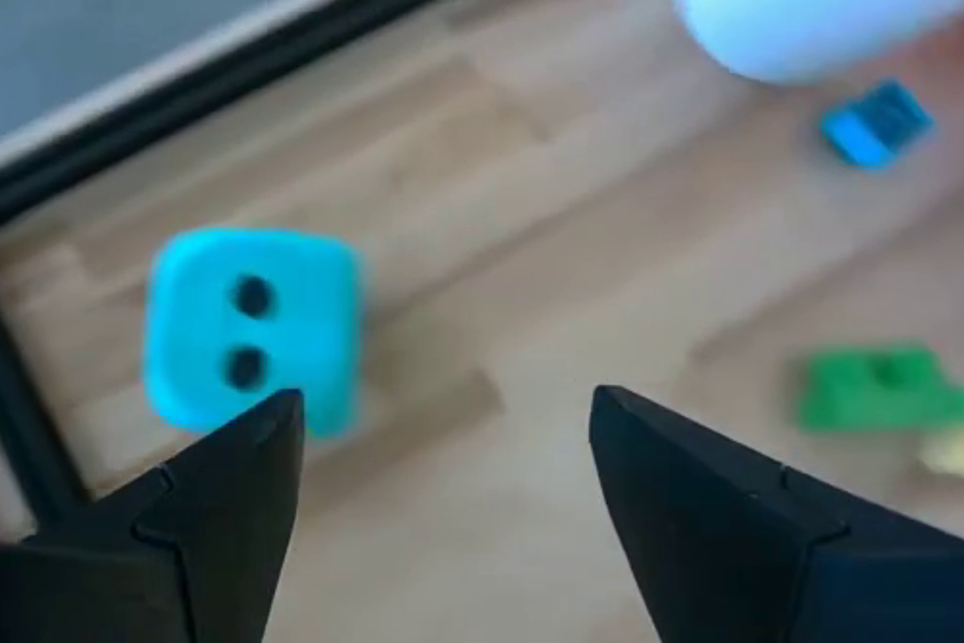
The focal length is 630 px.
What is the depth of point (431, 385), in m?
0.318
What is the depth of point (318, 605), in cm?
30.6
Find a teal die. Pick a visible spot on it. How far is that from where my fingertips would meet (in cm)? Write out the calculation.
Where the fingertips would meet: pixel (453, 411), depth: about 11.0 cm
Teal die: pixel (247, 326), depth: about 24.0 cm
Ahead = object depth - fingertip depth = 24.0 - 11.0 = 13.0 cm
Right of the fingertips: about -6.7 cm
Down from the fingertips: about -1.0 cm
Distance = sqrt(ahead^2 + right^2 + down^2) = sqrt(13.0^2 + (-6.7)^2 + (-1.0)^2) = 14.7 cm
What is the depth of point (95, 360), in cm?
31.8
